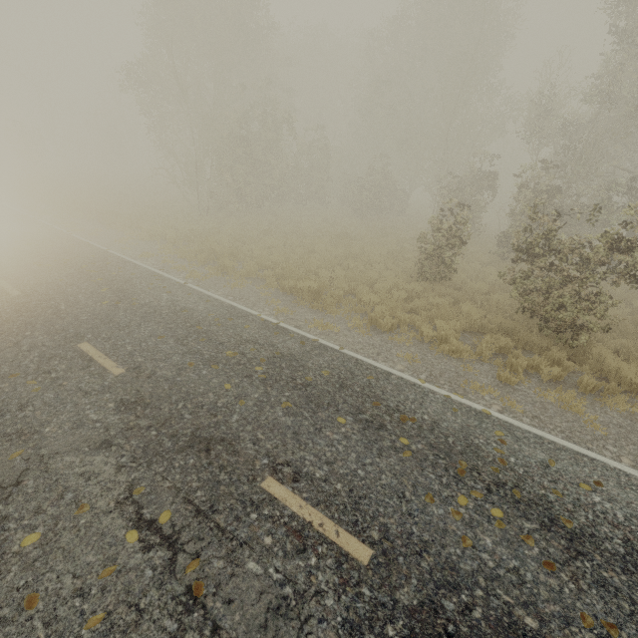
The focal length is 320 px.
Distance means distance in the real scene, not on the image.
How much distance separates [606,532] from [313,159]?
981 inches

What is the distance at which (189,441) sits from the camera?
455cm

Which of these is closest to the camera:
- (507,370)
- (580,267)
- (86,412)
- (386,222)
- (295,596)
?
(295,596)

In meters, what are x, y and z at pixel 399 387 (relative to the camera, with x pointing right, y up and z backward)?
(1.57, -1.34, -6.25)

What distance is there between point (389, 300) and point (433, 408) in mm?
4070

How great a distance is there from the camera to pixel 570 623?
3061 mm

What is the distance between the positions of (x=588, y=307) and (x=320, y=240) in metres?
11.0

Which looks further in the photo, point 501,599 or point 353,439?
point 353,439

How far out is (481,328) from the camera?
375 inches

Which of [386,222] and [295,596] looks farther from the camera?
[386,222]

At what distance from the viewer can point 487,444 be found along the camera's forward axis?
5094mm

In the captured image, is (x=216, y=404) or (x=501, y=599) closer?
(x=501, y=599)

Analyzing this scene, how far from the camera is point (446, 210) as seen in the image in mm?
20219

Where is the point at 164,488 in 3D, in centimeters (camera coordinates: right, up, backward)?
(-189, -208, -390)

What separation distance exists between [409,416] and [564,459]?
7.89ft

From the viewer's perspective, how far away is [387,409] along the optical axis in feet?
18.4

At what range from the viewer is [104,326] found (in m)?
7.12

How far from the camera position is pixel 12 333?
21.6ft

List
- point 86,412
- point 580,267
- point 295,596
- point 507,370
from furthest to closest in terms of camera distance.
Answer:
1. point 580,267
2. point 507,370
3. point 86,412
4. point 295,596

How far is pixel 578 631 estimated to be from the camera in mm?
3012

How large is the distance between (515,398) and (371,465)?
3952 mm

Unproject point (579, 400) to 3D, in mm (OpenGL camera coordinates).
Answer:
(5267, -1642, -6445)

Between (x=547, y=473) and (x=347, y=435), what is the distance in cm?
297
